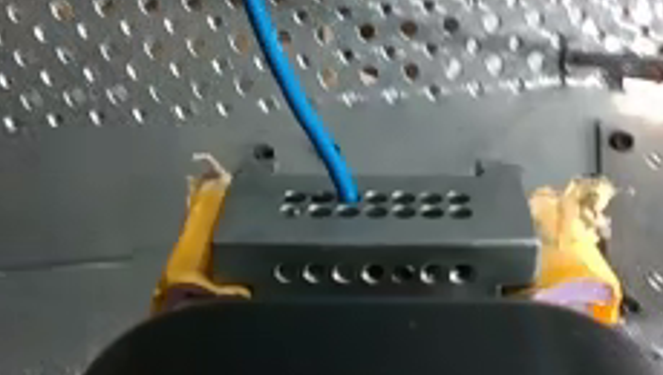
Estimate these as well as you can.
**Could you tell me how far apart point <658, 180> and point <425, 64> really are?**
0.125m

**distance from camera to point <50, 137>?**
0.418m

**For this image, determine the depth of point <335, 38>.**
0.406m

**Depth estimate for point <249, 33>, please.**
0.407m

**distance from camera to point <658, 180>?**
0.409m

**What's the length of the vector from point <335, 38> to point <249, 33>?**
0.041m

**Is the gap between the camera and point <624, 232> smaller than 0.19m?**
No

